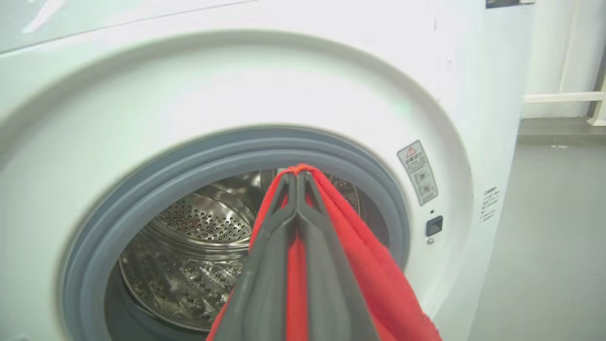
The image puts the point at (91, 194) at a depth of 154 millimeters.
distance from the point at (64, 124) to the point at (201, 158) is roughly 81 millimeters
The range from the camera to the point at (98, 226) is 162 millimeters.
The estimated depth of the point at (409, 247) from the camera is 284 millimeters.
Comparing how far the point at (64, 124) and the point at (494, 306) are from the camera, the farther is the point at (494, 306).
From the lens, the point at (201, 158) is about 167 millimeters away.
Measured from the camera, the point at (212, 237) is 605 millimeters away.
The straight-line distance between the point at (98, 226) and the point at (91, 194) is 25 millimeters.
